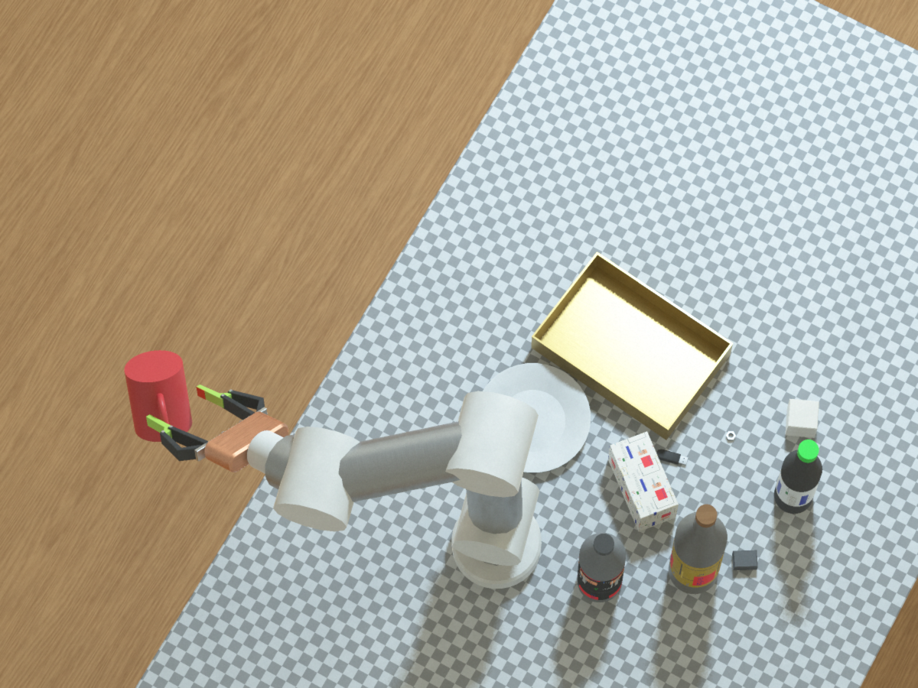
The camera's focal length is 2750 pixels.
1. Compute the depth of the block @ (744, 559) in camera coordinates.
4.16 meters
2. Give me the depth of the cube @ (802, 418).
4.21 meters
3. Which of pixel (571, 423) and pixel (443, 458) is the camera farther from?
pixel (571, 423)
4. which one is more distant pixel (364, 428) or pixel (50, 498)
pixel (50, 498)
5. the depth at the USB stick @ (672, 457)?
4.23 meters
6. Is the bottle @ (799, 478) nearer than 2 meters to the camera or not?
nope
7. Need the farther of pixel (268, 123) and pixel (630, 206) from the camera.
pixel (268, 123)
